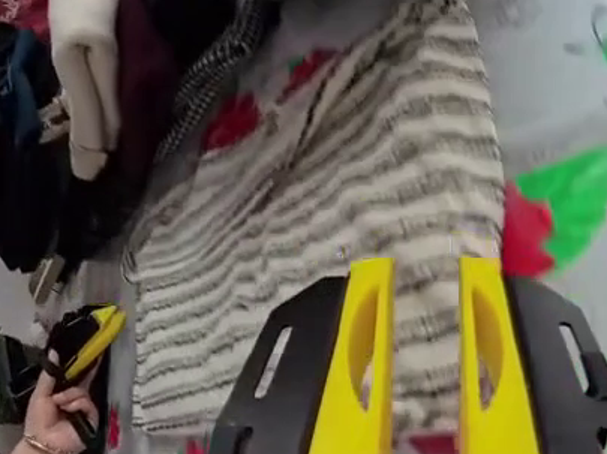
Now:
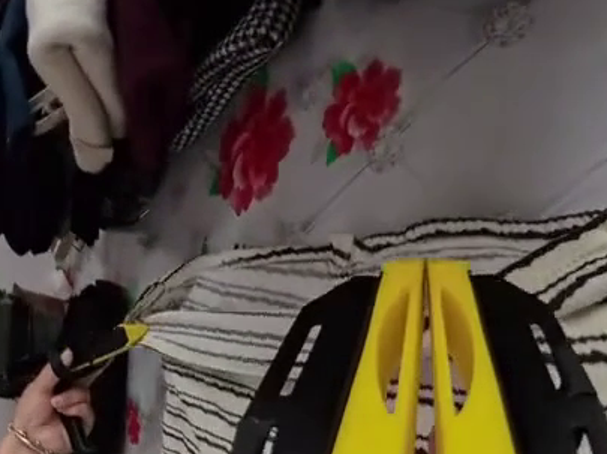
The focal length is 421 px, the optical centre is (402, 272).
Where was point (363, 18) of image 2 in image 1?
[309, 28]
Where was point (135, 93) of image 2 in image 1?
[133, 95]
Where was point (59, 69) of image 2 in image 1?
[74, 70]
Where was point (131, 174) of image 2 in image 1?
[118, 184]
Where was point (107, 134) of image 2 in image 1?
[103, 141]
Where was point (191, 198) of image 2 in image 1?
[172, 198]
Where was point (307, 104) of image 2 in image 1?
[269, 94]
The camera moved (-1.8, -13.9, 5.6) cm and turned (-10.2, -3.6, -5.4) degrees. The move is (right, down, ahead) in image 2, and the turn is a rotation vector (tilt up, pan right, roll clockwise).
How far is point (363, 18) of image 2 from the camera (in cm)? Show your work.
Same point in image 1: (309, 28)
Lens distortion: too large to triangulate
Estimated depth ≈ 30.7 cm
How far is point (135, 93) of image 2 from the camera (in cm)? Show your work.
Same point in image 1: (133, 95)
Lens distortion: too large to triangulate
Estimated depth ≈ 30.4 cm
